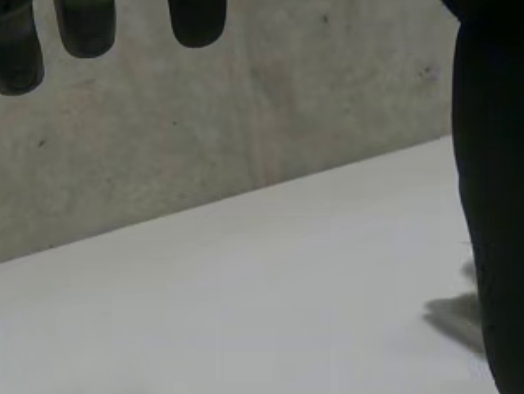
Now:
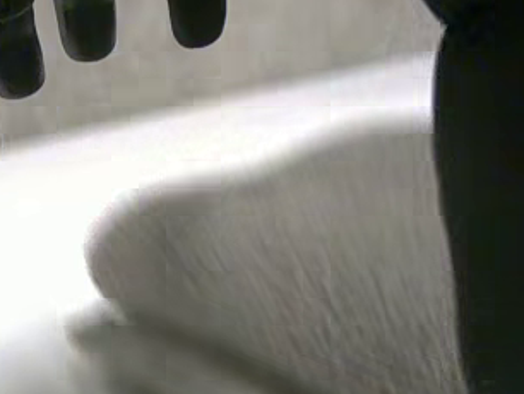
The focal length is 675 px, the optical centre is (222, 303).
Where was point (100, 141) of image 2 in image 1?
[363, 173]
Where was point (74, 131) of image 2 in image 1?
[333, 166]
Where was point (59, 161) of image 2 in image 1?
[337, 191]
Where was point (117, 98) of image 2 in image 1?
[369, 136]
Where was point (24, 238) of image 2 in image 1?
[350, 251]
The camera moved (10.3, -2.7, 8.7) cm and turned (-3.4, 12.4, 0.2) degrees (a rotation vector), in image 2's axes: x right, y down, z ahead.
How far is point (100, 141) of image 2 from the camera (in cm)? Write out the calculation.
In image 1: (363, 173)
Lens distortion: small
Without the rotation = (363, 173) rotated by (3.4, -12.4, -0.2) degrees = (215, 134)
Disparity in x = 215 − 100 = 115 px
Pixels from centre = 215 − 222 = -7 px
Depth = (focal length × move right − pixels from centre × move ahead) ÷ disparity = (675 × 10.3 − (-7) × 8.7) ÷ 115 = (6952.5 − (-60.9)) ÷ 115 = 7013.4 ÷ 115 = 61.0 cm
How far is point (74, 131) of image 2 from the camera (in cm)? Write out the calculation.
In image 1: (333, 166)
Lens distortion: small
Without the rotation = (333, 166) rotated by (3.4, -12.4, -0.2) degrees = (186, 125)
Disparity in x = 186 − 74 = 112 px
Pixels from centre = 186 − 222 = -36 px
Depth = (focal length × move right − pixels from centre × move ahead) ÷ disparity = (675 × 10.3 − (-36) × 8.7) ÷ 112 = (6952.5 − (-313.2)) ÷ 112 = 7265.7 ÷ 112 = 64.9 cm
